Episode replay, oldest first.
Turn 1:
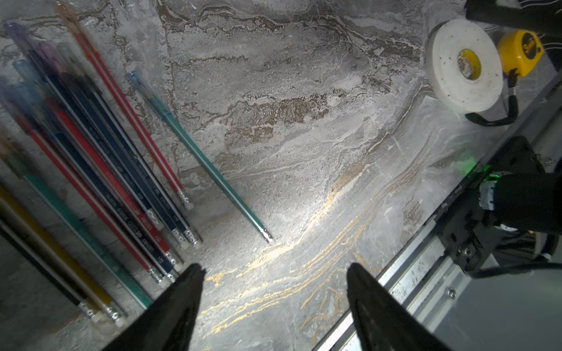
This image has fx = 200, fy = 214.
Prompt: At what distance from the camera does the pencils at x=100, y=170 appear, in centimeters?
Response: 16.5 centimeters or so.

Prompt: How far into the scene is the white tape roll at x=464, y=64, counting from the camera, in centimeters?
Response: Somewhere near 27.0 centimeters.

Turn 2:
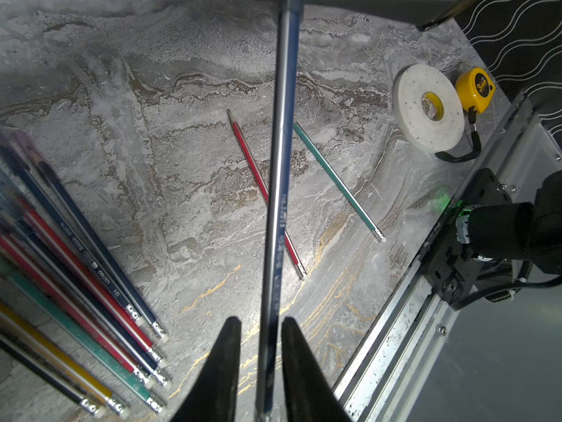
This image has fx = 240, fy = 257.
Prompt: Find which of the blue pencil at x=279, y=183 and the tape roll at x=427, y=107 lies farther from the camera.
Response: The farther one is the tape roll.

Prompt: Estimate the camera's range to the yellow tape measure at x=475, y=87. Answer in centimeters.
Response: 35.4 centimeters or so.

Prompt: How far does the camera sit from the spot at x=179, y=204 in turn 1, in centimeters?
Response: Its depth is about 17.9 centimeters.

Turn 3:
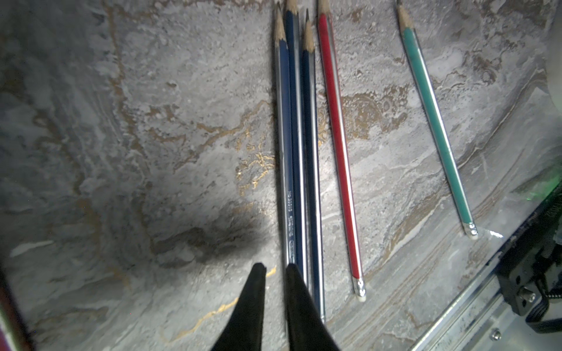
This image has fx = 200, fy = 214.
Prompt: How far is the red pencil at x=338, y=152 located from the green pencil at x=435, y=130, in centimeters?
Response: Roughly 7.7 centimeters in a straight line.

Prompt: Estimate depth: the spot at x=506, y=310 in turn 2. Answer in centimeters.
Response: Somewhere near 35.2 centimeters.

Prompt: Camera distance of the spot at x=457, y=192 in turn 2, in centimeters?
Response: About 35.6 centimeters.

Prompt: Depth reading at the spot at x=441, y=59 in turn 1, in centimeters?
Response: Close to 25.3 centimeters.

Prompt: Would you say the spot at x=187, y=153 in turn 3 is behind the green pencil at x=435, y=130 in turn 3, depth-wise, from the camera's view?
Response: no

